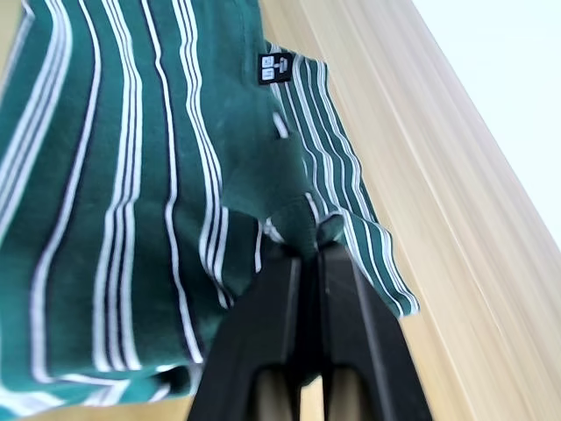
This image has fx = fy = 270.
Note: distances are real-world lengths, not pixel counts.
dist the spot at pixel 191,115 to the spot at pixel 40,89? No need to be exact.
8 centimeters

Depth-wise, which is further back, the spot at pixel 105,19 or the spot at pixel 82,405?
the spot at pixel 105,19

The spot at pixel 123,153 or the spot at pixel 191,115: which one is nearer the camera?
the spot at pixel 123,153

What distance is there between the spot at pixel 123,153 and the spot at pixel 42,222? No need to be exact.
5 centimeters

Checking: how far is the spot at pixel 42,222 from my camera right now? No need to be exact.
12 centimeters

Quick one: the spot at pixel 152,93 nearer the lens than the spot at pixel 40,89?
no

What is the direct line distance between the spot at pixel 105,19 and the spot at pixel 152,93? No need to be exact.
6 centimeters

